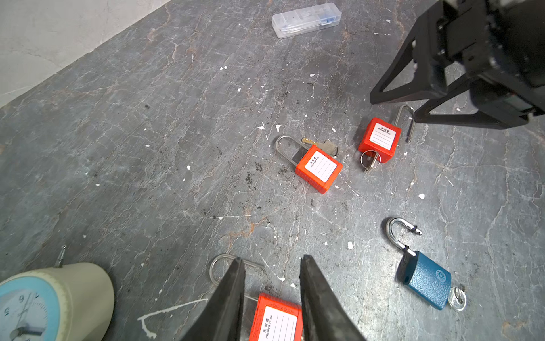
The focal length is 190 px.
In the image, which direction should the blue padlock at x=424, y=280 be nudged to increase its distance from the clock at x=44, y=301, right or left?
right
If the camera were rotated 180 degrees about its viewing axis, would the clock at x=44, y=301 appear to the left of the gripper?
no
